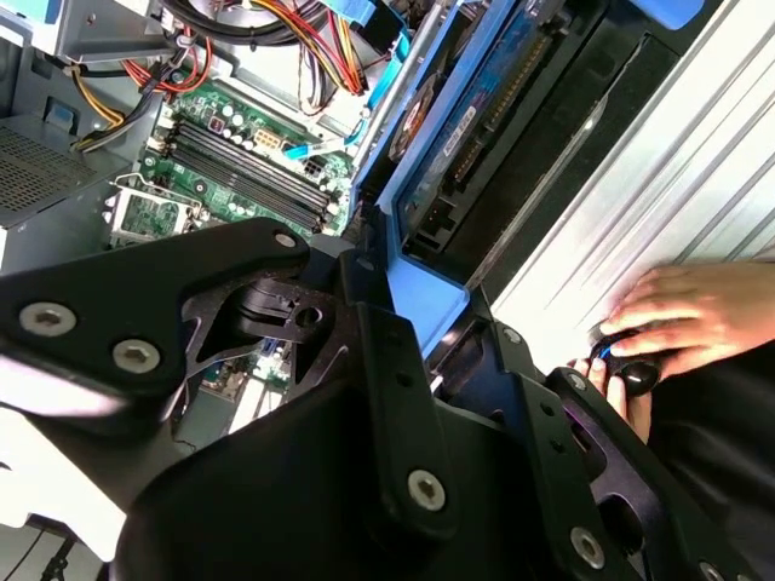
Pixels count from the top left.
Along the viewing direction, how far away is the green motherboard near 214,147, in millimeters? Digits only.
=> 380
